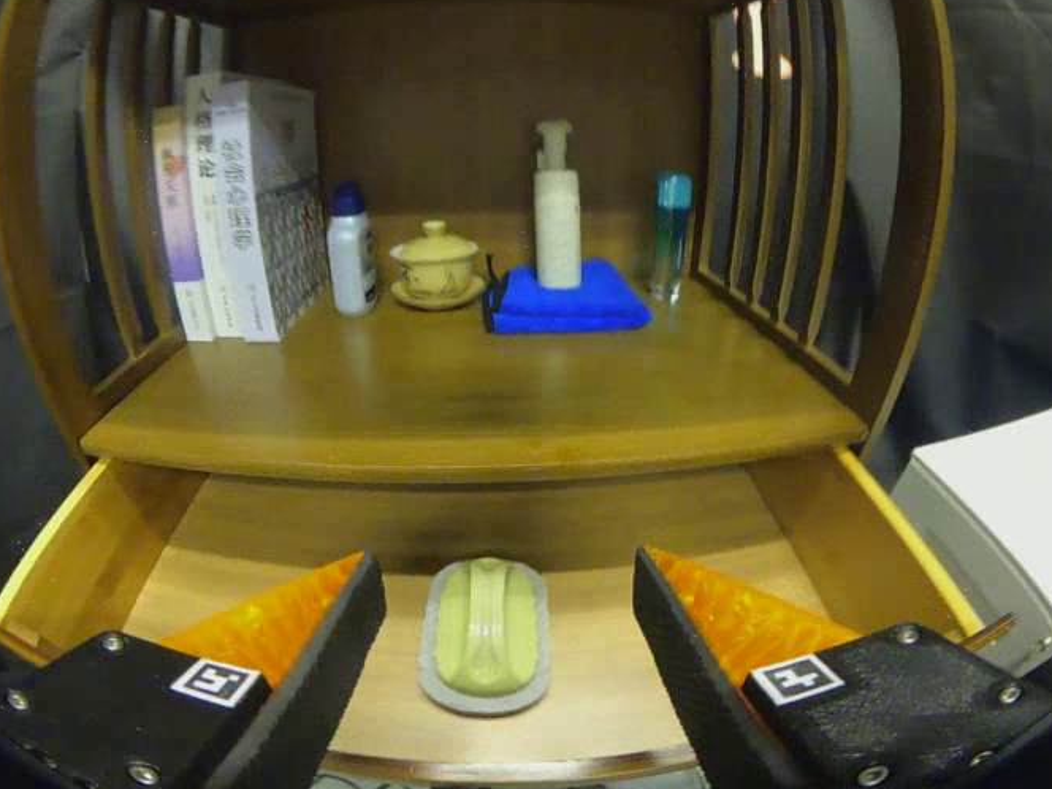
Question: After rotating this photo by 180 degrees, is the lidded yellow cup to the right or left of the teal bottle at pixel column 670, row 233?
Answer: Right

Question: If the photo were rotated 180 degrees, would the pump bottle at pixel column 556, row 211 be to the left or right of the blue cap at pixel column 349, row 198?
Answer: Left

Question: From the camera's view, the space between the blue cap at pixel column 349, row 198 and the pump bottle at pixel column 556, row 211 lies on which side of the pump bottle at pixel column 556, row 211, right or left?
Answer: Left

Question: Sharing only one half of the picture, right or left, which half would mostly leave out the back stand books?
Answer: Right

